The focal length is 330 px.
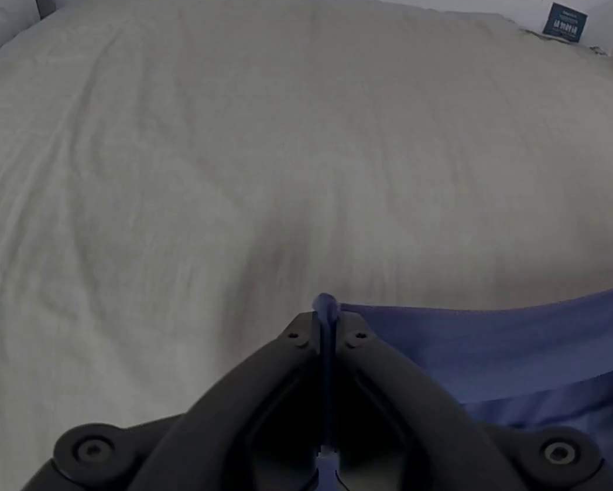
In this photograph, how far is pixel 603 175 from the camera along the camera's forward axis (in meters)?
0.363

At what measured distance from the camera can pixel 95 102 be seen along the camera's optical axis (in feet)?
1.278

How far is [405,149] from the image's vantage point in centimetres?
36.6

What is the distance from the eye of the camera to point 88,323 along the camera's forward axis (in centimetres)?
24.1

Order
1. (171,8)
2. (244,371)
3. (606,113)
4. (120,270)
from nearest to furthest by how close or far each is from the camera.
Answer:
1. (244,371)
2. (120,270)
3. (606,113)
4. (171,8)

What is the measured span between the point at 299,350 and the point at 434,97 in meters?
0.462

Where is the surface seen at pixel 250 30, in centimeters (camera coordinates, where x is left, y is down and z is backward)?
(11.5, -40.7, -54.0)

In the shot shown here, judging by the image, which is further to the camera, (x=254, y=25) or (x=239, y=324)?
(x=254, y=25)

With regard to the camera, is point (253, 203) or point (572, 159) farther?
point (572, 159)

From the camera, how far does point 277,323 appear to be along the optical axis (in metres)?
0.257

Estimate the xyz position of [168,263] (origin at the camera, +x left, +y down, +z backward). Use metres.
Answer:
(0.119, 0.019, -0.277)

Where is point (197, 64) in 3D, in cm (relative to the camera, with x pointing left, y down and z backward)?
(18.0, -27.8, -45.4)

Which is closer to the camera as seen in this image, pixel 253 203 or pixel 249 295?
pixel 249 295

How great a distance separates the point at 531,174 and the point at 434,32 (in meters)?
0.457

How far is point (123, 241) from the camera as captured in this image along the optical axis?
283 millimetres

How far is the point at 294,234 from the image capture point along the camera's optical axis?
0.984 feet

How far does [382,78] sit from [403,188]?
23.0cm

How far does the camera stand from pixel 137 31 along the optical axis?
0.533 meters

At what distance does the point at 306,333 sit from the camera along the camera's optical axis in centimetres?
10.0

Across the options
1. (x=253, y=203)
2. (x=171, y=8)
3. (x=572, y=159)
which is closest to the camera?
(x=253, y=203)

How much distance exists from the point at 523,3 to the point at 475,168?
911 mm

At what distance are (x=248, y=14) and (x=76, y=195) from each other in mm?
551

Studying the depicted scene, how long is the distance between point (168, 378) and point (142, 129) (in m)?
0.291
